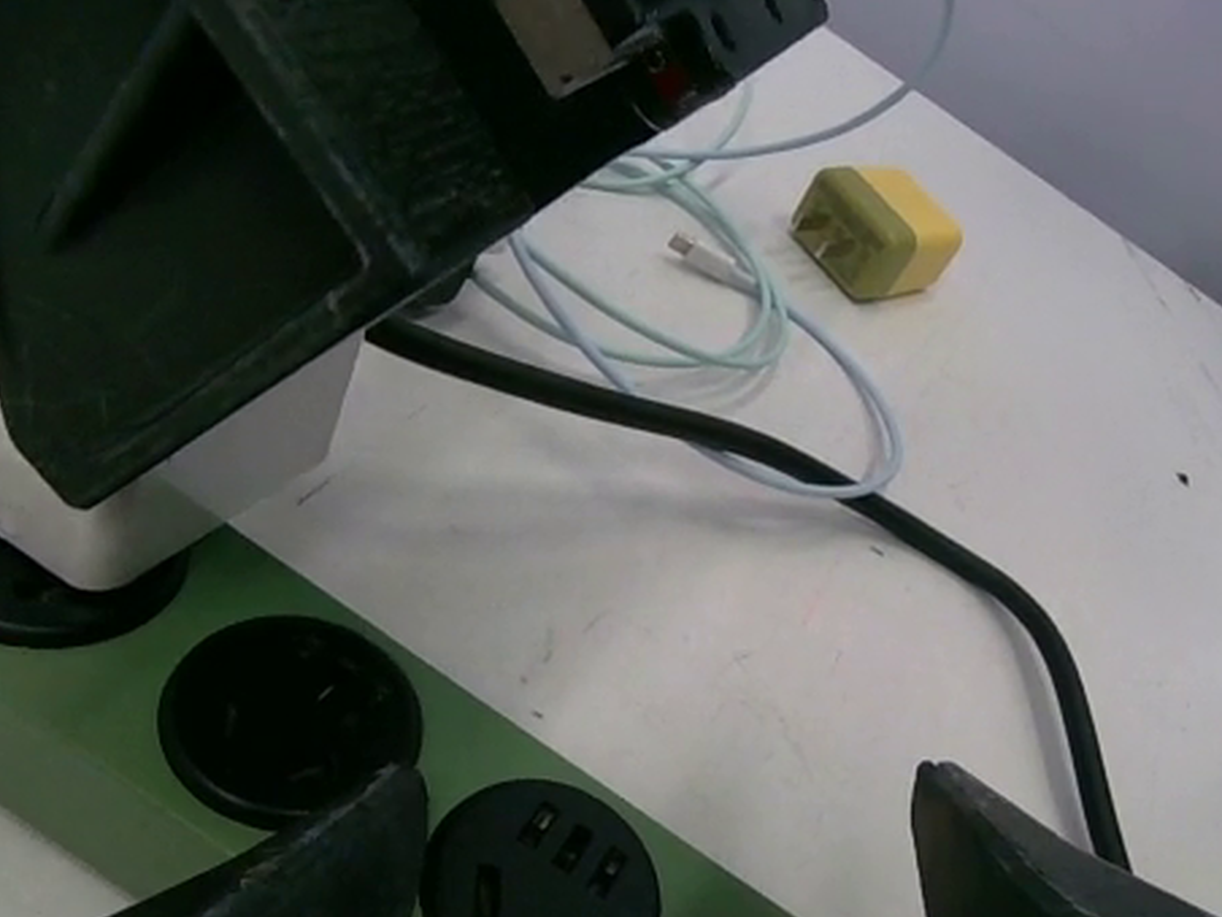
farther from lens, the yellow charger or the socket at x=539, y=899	yellow charger
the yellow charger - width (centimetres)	5.3
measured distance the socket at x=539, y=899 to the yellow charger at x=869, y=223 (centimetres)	26.4
